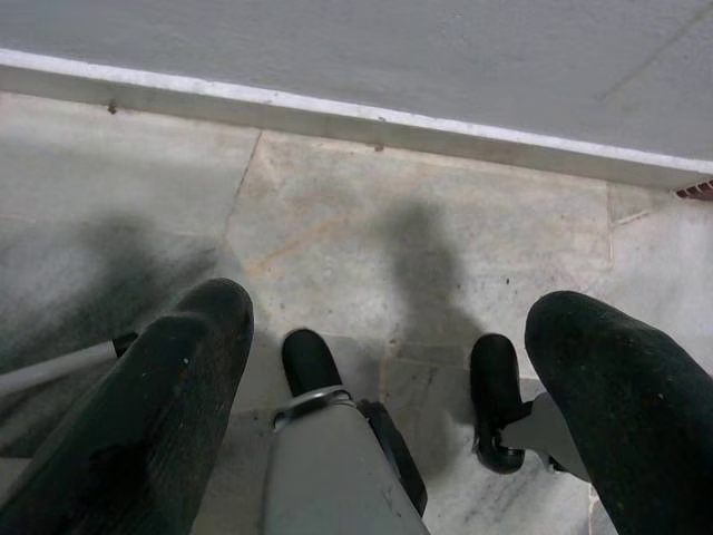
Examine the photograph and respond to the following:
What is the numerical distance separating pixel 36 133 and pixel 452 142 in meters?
0.584

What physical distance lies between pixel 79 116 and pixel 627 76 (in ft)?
2.276

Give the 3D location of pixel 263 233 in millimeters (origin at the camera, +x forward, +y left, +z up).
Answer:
(646, 139, 47)

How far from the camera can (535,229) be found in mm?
692

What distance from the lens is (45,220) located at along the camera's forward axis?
61.8 centimetres

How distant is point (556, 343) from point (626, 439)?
0.080 feet

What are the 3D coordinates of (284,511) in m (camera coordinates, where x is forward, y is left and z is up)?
(0.178, 0.030, -0.098)

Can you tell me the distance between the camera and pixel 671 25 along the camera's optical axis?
0.384m

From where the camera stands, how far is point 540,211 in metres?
0.695

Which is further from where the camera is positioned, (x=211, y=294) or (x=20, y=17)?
(x=20, y=17)

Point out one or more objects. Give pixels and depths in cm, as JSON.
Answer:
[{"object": "stone floor", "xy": [447, 222], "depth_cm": 67.7}]

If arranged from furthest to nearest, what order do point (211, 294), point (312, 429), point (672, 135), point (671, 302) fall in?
1. point (671, 302)
2. point (672, 135)
3. point (312, 429)
4. point (211, 294)

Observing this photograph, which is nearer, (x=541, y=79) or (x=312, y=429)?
(x=312, y=429)

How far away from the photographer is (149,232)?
0.628 metres

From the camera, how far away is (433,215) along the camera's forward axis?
2.217 ft

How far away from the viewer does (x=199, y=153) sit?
2.121 ft

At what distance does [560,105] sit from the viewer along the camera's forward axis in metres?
0.526

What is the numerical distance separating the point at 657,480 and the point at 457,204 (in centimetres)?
63.9
